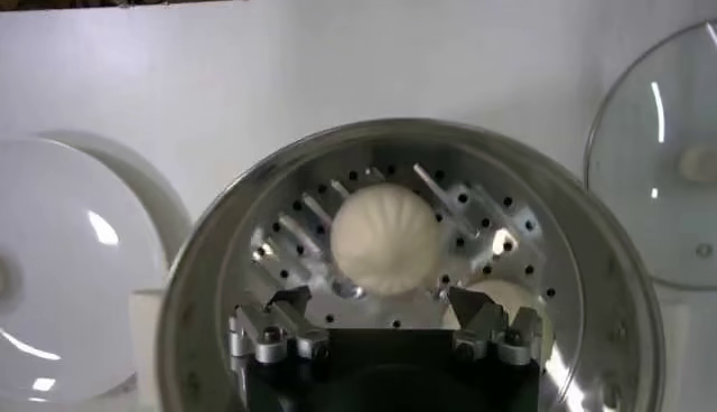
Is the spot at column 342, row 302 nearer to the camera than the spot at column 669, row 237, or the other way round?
the spot at column 342, row 302
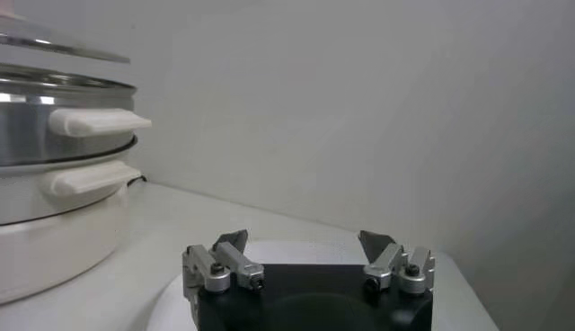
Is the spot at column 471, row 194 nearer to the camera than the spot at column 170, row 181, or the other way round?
the spot at column 471, row 194
